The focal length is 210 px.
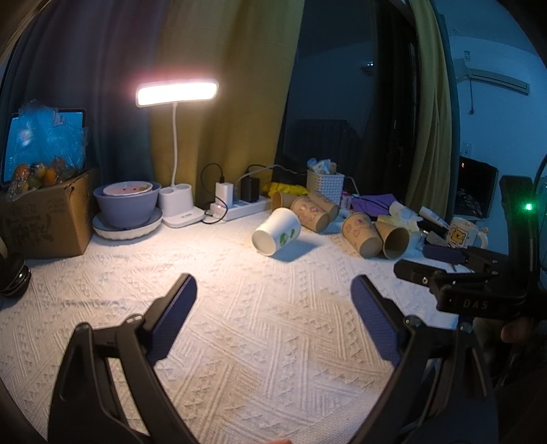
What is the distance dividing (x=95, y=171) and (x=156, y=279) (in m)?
0.353

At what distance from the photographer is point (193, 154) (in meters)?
0.486

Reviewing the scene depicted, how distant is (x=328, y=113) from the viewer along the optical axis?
897 millimetres

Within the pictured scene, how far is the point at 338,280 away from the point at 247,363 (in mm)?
211

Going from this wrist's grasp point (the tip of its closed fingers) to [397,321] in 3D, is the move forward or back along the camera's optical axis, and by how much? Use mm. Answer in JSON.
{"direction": "back", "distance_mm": 62}

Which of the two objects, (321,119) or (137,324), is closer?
(137,324)

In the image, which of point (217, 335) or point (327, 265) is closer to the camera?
point (217, 335)

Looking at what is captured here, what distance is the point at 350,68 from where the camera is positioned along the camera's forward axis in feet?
2.906

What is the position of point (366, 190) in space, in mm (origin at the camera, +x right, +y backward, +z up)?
(608, -1247, 203)

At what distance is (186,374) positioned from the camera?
0.487 ft

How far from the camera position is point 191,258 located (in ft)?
1.122

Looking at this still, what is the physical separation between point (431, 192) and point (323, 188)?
0.859 m

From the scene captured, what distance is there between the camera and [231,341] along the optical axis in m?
0.201

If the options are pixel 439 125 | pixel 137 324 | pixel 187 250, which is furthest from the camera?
pixel 439 125

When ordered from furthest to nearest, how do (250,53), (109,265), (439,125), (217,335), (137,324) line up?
(439,125)
(250,53)
(109,265)
(217,335)
(137,324)

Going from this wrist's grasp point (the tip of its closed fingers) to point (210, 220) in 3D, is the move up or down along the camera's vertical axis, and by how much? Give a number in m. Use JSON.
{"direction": "up", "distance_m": 0.038}

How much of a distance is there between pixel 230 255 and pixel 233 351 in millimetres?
203

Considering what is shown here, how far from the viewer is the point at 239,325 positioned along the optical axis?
22.5 cm

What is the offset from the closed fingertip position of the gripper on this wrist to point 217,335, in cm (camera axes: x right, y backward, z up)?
(-6.0, -7.3, -9.3)

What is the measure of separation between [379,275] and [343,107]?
0.937m

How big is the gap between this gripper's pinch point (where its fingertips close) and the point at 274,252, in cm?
24.3

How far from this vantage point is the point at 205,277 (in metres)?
0.302

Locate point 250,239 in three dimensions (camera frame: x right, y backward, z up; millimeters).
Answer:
(-46, -445, -38)

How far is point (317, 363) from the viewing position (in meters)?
0.180

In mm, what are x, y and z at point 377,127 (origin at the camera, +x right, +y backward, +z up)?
(661, -1102, 590)

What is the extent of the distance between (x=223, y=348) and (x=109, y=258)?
0.871 ft
